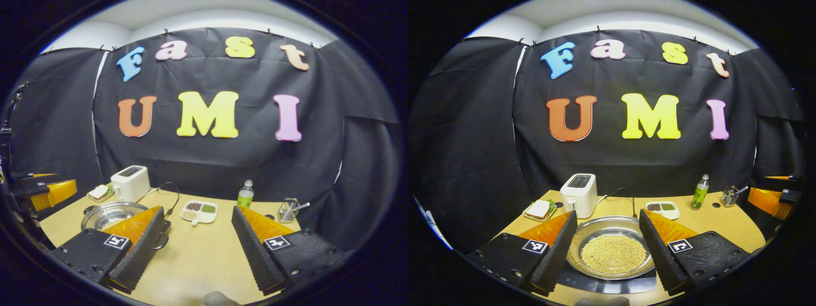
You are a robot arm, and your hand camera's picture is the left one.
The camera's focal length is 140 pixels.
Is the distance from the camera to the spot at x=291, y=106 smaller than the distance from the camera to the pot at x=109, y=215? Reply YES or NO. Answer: NO
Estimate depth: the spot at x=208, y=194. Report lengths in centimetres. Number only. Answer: 82.0
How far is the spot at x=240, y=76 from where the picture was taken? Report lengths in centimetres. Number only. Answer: 67.6
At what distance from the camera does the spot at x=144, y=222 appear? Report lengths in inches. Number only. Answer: 4.1
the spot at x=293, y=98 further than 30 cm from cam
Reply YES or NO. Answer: YES
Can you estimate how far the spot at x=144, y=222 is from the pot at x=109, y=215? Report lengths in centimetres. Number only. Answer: 43.9
